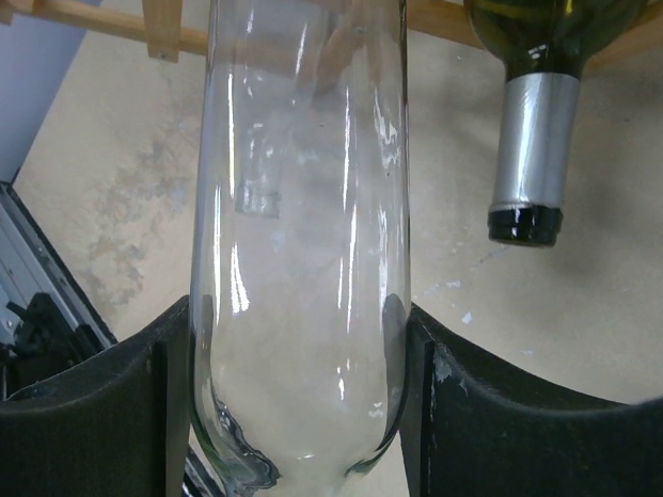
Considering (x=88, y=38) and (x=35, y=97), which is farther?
(x=35, y=97)

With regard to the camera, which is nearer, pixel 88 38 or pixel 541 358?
pixel 541 358

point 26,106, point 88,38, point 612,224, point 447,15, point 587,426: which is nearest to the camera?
point 587,426

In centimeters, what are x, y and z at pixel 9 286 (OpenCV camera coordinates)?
(-37.1, 4.4, 50.5)

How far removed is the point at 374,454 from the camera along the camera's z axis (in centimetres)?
11.1

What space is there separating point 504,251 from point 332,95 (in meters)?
0.193

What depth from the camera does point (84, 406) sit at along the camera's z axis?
6.1 cm

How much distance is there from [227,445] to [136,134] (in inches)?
15.61

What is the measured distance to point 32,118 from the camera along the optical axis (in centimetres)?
54.2

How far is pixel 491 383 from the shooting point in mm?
79

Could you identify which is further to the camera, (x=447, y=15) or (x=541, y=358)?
(x=541, y=358)

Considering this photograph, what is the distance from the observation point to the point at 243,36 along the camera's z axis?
0.397ft

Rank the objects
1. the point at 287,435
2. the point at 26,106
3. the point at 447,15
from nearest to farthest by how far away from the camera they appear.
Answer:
the point at 287,435 < the point at 447,15 < the point at 26,106

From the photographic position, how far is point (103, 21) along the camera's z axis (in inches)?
11.08

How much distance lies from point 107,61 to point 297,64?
1.415ft

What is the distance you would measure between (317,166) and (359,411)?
0.059 metres

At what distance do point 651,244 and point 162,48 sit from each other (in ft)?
0.995

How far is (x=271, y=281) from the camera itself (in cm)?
11.0

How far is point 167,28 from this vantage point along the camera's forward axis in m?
0.268

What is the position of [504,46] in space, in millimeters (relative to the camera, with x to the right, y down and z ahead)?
(75, -88, 207)

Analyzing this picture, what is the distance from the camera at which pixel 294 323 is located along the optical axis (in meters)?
0.108

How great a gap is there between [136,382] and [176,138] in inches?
14.33

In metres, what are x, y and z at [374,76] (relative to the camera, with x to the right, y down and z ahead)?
(0.011, -0.045, 0.124)
